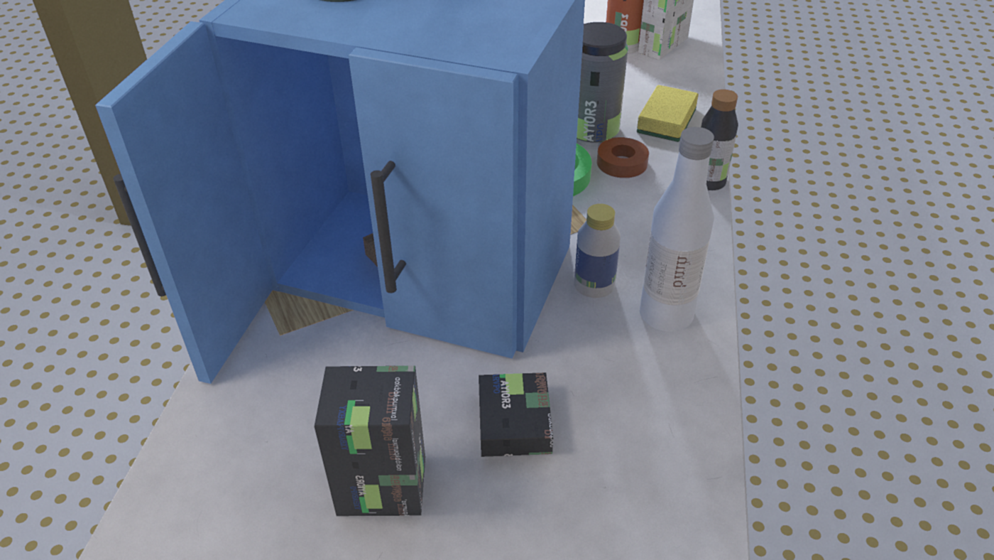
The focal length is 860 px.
Q: Which is closer to where the photo was taken from, the jar @ (x=601, y=81) or pixel (x=339, y=527)?
A: pixel (x=339, y=527)
Q: how far between the box @ (x=372, y=440) and the bottle @ (x=723, y=134)
Report lengths in m. Just the number.
A: 0.612
Q: Need to know if the box @ (x=372, y=440) is further from the camera than the bottle @ (x=723, y=134). Yes or no?
A: no
Q: Quick one: depth of pixel (x=818, y=324) in m? Just the number.
A: 2.077
Q: Not the pixel distance, the real one: how far is pixel (x=742, y=6) from the jar @ (x=601, y=81) in m? Just the number.
A: 2.487
Q: Is the camera closer to pixel (x=112, y=131) than to pixel (x=559, y=248)? Yes or no?
A: yes
Q: Give me the range from the camera to pixel (x=742, y=6). Report lengths in m. Just the number.
A: 3.341
